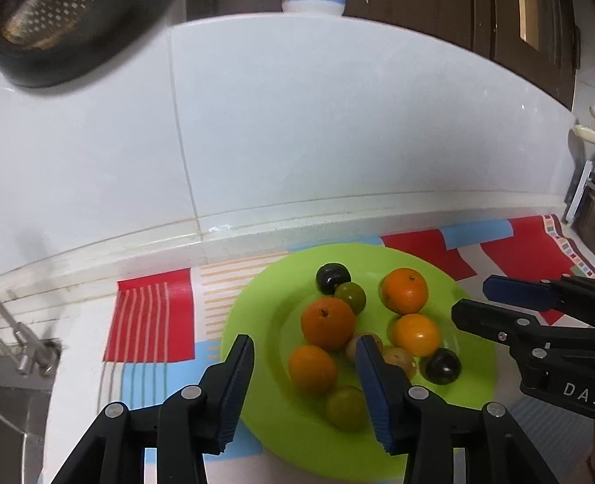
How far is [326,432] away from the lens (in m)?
0.135

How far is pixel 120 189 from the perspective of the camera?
212mm

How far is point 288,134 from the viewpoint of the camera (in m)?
0.228

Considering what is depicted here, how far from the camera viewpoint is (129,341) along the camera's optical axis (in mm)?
191

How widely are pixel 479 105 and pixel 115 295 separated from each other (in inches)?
18.58

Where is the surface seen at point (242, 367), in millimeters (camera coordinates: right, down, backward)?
(-22, 49, -96)

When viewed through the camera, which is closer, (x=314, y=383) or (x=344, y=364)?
(x=314, y=383)

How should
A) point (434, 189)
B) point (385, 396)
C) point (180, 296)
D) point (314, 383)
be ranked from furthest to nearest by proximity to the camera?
point (434, 189)
point (180, 296)
point (314, 383)
point (385, 396)

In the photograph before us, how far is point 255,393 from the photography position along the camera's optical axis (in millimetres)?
155

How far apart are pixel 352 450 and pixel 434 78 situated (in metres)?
0.326

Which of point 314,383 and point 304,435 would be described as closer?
point 304,435

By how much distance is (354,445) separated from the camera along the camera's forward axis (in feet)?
0.413

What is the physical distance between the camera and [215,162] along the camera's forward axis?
227mm

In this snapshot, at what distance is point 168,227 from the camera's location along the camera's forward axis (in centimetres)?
24.8

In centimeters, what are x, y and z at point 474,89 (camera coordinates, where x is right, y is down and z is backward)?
(19.8, -18.2, -22.7)

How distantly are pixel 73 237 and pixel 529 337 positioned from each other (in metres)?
0.374

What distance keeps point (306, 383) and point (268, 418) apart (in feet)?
0.110

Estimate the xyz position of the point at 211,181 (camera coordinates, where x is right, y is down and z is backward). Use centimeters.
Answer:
(-7.8, -5.7, -23.6)

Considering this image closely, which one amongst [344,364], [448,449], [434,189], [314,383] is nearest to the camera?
[448,449]

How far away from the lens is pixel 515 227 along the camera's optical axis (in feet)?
1.065

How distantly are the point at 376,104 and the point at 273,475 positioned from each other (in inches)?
12.06

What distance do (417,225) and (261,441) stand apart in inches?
10.87

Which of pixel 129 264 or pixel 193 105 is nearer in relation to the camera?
pixel 193 105
